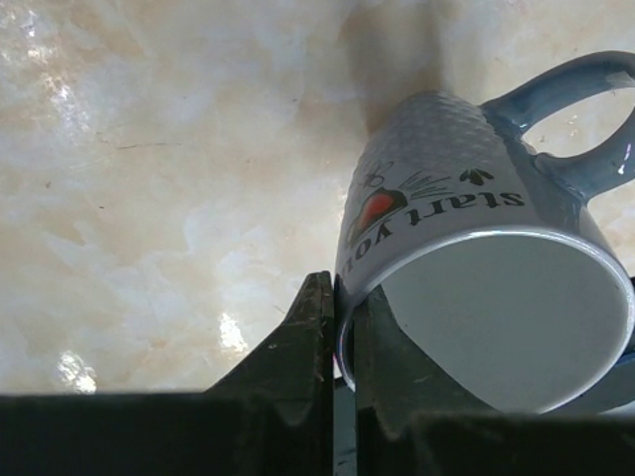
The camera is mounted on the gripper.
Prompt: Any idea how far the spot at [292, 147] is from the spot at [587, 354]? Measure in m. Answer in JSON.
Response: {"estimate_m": 0.117}

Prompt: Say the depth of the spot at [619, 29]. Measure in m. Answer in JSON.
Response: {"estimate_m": 0.194}

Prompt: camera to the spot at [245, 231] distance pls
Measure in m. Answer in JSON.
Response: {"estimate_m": 0.226}

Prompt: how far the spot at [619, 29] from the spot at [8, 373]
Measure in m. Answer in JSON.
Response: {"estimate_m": 0.282}

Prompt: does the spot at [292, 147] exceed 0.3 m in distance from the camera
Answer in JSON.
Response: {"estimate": false}

